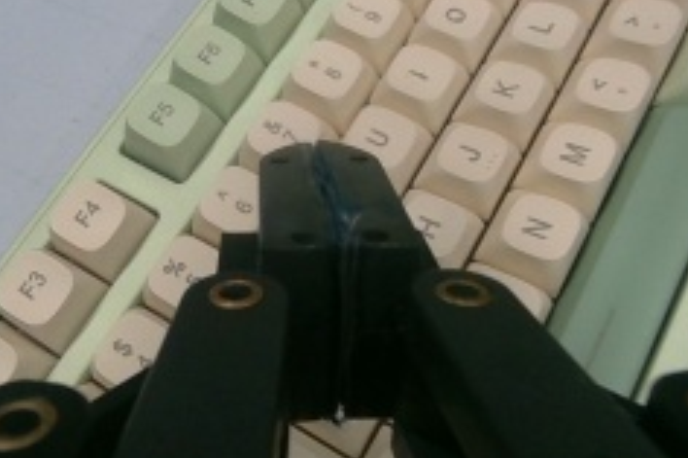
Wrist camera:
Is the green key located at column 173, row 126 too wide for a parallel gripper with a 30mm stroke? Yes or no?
No.
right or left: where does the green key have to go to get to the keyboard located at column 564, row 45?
Right.
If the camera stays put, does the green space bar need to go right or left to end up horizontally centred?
Left.
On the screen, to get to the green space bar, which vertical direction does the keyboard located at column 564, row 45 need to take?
Down.
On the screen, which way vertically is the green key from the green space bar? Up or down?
Up.
